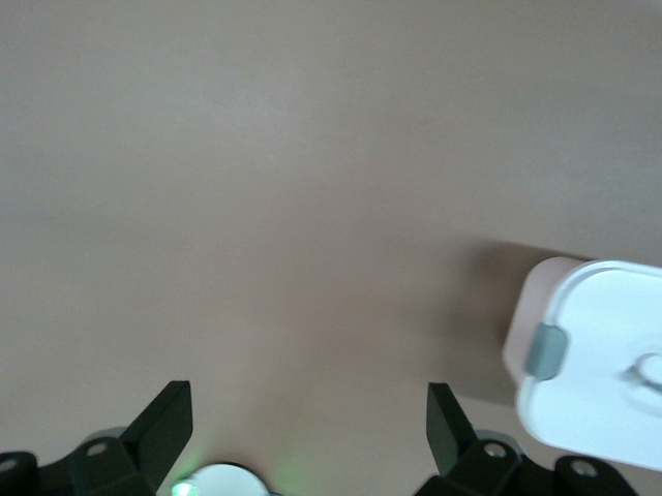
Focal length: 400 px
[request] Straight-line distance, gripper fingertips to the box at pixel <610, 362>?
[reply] 448 mm
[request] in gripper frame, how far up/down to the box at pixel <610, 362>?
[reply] down by 91 mm
